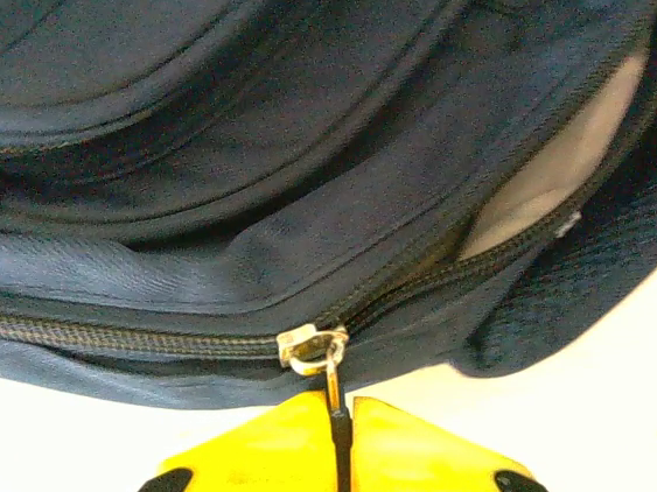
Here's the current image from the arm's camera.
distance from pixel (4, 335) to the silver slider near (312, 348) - 71 millimetres
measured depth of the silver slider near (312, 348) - 100 millimetres
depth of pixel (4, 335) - 105 millimetres
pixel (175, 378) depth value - 113 millimetres
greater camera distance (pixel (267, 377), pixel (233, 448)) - pixel (267, 377)
